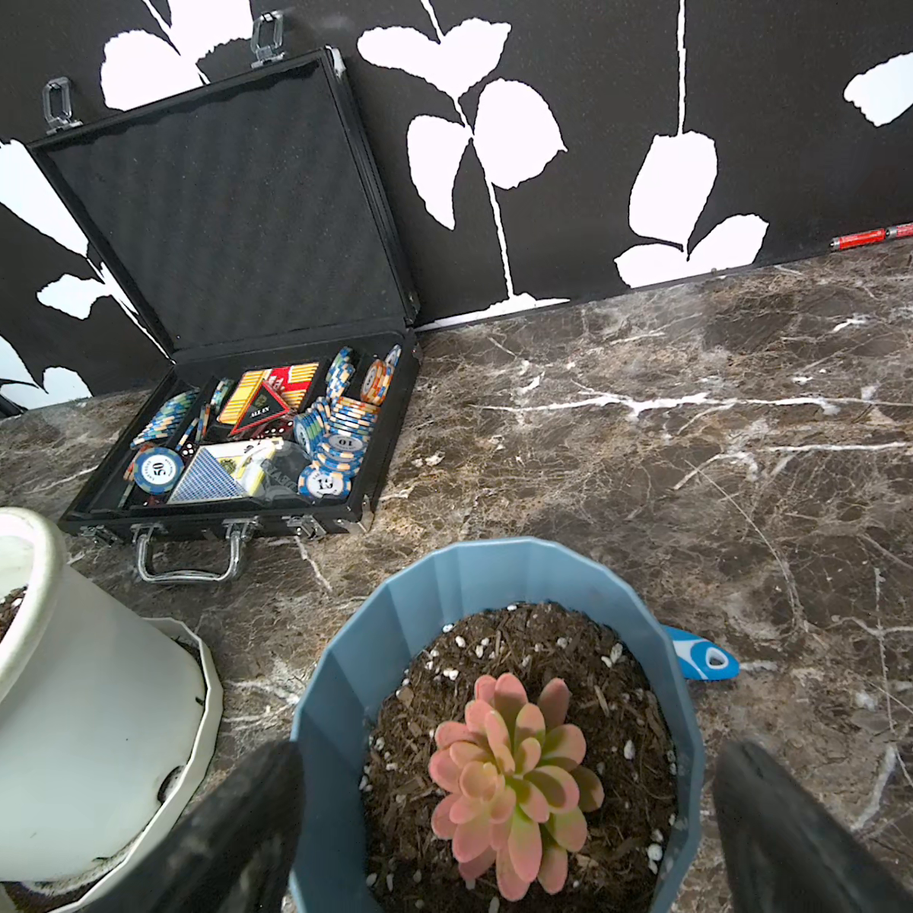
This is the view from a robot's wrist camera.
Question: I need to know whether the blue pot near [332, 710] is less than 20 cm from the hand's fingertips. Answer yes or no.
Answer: Yes.

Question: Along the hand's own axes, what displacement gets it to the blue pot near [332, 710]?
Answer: 6.4 cm to the left, then 7.3 cm down, then 7.1 cm forward.

